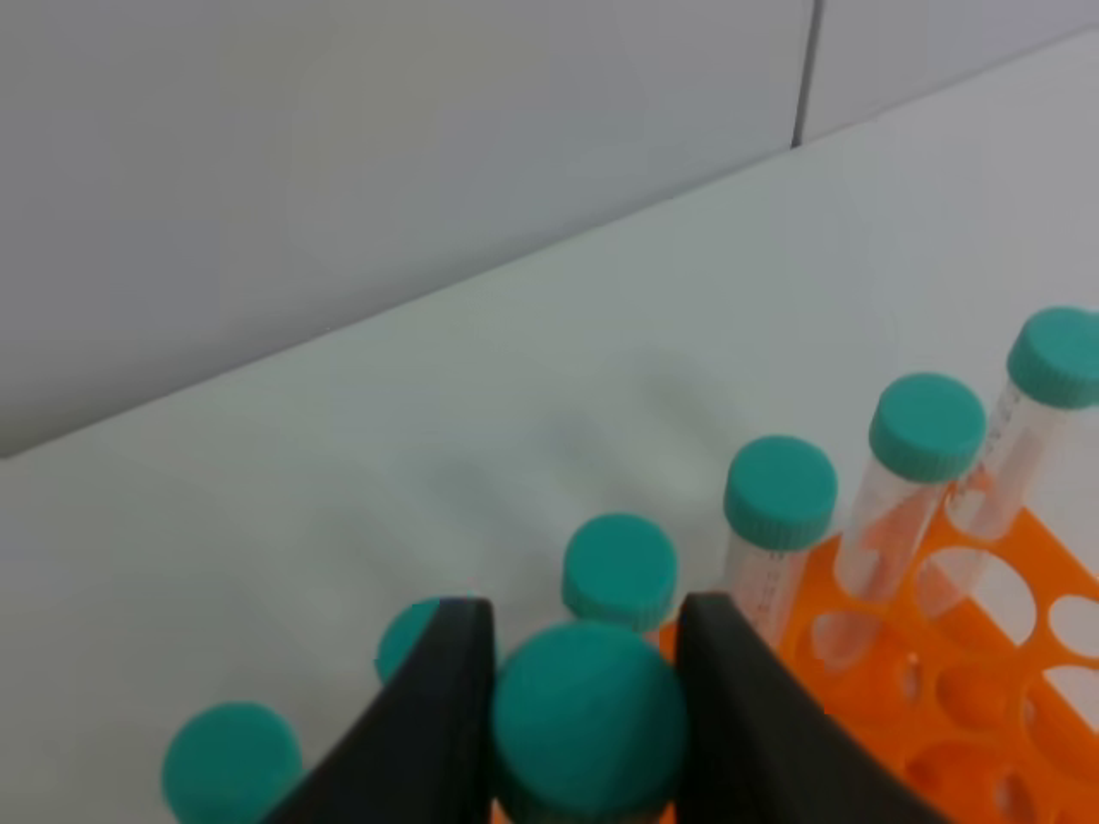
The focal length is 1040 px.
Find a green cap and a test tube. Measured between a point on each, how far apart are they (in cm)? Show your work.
Green cap: at (589, 711), depth ≈ 10.3 cm
Test tube: at (780, 490), depth ≈ 19.0 cm
Gap in the image plane ≈ 4.0 cm
Depth gap = 19.0 - 10.3 = 8.7 cm
Distance = sqrt(gap in the image plane^2 + depth gap^2) = sqrt(4.0^2 + 8.7^2) = 9.6 cm
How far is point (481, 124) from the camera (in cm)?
34.6
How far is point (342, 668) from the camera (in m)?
0.29
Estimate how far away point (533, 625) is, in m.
0.30
